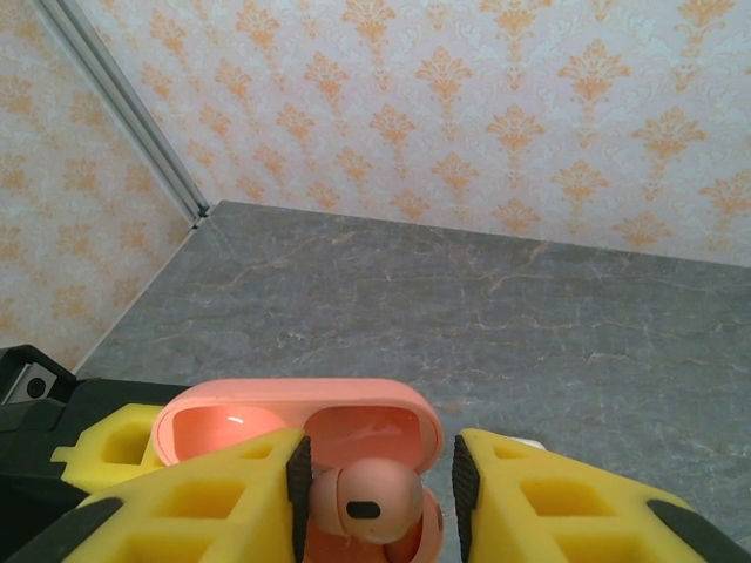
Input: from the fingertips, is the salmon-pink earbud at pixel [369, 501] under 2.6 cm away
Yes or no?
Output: Yes.
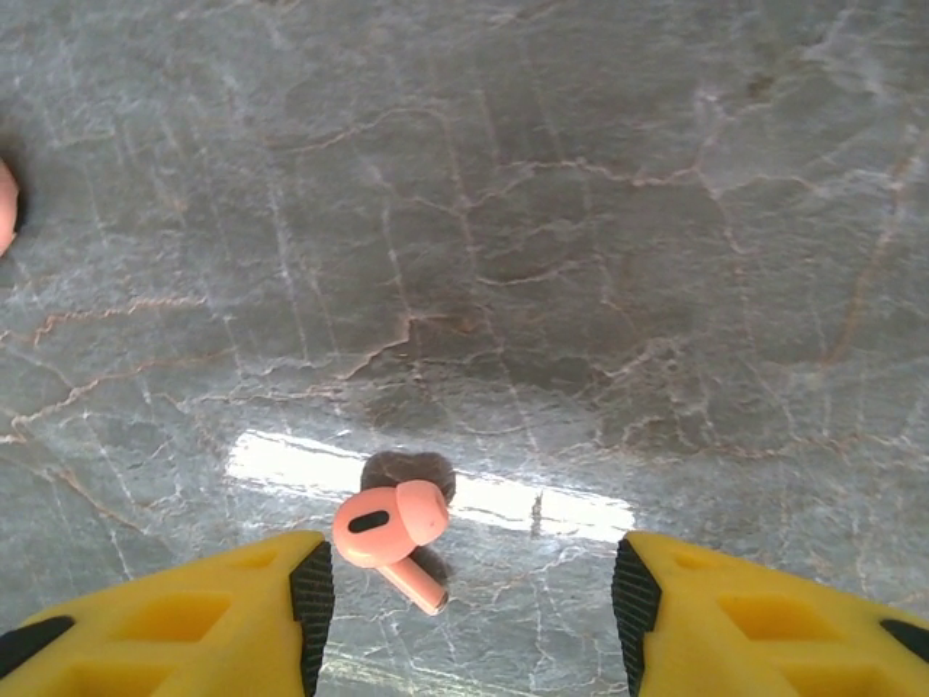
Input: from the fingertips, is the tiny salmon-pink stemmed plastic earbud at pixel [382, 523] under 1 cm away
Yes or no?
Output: No.
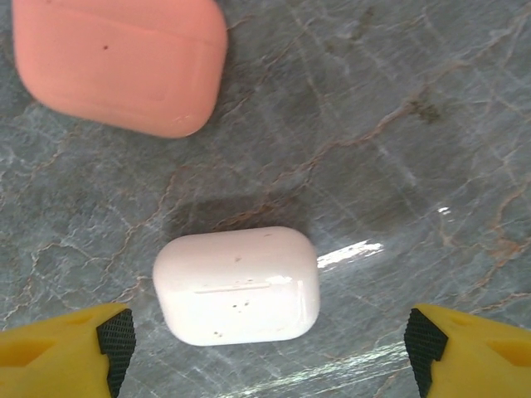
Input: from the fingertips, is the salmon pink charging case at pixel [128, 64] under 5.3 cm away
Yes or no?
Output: No.
